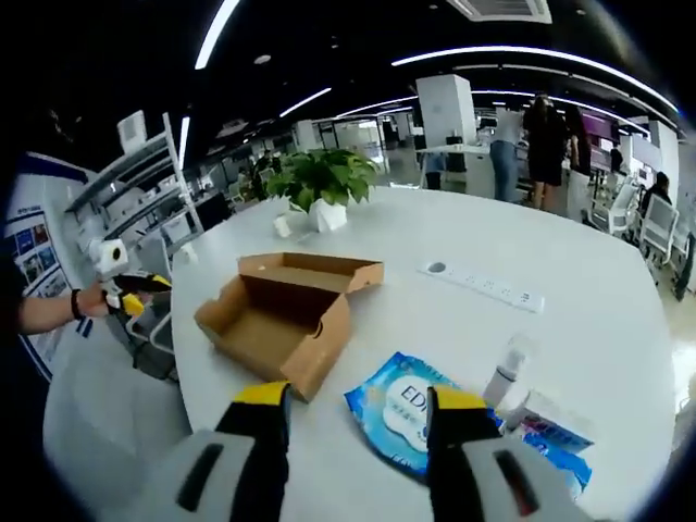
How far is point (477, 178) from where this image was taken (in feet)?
8.553

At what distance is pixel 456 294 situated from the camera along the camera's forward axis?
0.420 metres

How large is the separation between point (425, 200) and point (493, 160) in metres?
1.935

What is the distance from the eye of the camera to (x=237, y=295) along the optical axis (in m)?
0.473

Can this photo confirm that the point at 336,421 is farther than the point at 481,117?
No

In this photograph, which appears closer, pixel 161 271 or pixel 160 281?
pixel 160 281

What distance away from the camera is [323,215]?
75.8cm

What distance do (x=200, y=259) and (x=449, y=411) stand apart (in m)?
1.162

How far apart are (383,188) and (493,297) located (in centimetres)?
96.0

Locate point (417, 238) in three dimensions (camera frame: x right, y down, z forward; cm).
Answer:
(16.8, -11.8, 63.1)

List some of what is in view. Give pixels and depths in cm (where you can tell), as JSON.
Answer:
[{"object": "cardboard box", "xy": [285, 315], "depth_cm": 45.7}, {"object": "poster", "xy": [27, 256]}, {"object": "blue soft pack", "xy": [405, 418], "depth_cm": 22.2}, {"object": "white table", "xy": [566, 250]}]

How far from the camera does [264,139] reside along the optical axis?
16.452ft

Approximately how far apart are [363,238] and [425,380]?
50.8 cm

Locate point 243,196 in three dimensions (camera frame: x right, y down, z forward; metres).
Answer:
(-2.779, -2.026, 4.775)

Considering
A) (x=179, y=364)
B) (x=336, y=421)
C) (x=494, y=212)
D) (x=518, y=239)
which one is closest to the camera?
(x=336, y=421)

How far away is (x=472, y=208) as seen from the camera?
760mm

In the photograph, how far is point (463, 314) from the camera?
37.5 centimetres

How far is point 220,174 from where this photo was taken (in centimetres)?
473.0
